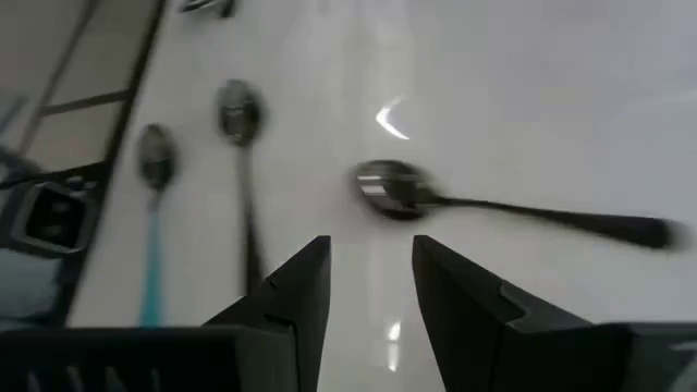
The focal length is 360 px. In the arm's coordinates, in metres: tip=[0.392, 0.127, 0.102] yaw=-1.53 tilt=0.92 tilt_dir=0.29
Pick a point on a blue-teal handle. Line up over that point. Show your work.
Blue-teal handle: at (150, 308)
Spot straight below the gripper: (424, 315)
Error right in the picture ≈ -0.178 m
Error up in the picture ≈ 0.012 m
Picture right, in the arm's axes = (cos(yaw), sin(yaw)) = (cos(-1.53), sin(-1.53)) = (0.041, -0.999)
Picture up, in the arm's axes = (-sin(yaw), cos(yaw)) = (0.999, 0.041)
Move = error right * picture right + error up * picture up = -0.178 * (0.041, -0.999) + 0.012 * (0.999, 0.041) = (0.005, 0.178) m
Target = tip + move = (0.392, 0.127) + (0.005, 0.178) = (0.397, 0.305) m
Distance to move = sqrt(0.005^2 + 0.178^2) = 0.178 m
Lined up before moving (within 0.02 m)? 0.178 >= 0.02, so no
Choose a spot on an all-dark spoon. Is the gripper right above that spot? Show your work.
All-dark spoon: at (241, 115)
Spot straight below the gripper: (424, 315)
Error right in the picture ≈ -0.120 m
Error up in the picture ≈ 0.149 m
Picture right, in the arm's axes = (cos(yaw), sin(yaw)) = (cos(-1.53), sin(-1.53)) = (0.041, -0.999)
Picture up, in the arm's axes = (-sin(yaw), cos(yaw)) = (0.999, 0.041)
Move = error right * picture right + error up * picture up = -0.120 * (0.041, -0.999) + 0.149 * (0.999, 0.041) = (0.144, 0.126) m
Target = tip + move = (0.392, 0.127) + (0.144, 0.126) = (0.536, 0.253) m
Distance to move = sqrt(0.144^2 + 0.126^2) = 0.191 m
Lined up (within 0.02 m)? 0.191 >= 0.02, so no
